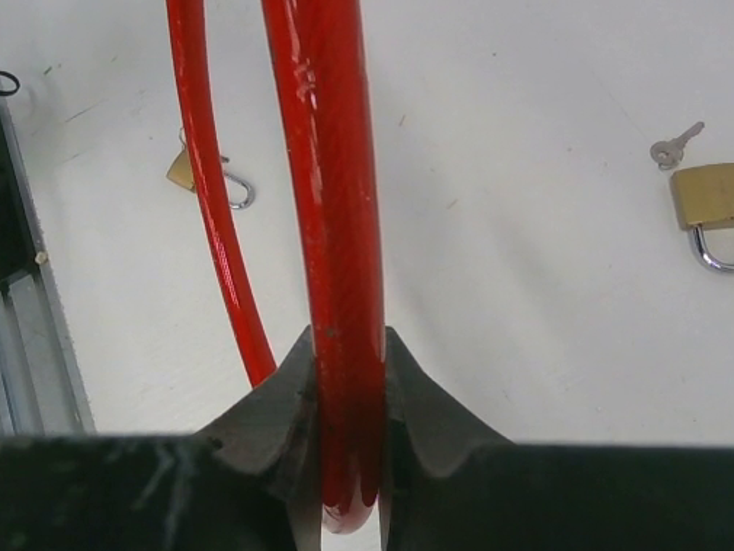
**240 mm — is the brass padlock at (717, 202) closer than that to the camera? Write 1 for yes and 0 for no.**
0

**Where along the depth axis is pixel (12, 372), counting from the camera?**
434 mm

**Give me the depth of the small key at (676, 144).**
392 mm

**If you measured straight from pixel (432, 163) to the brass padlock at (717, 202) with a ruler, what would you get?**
189 mm

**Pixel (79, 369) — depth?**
423 mm

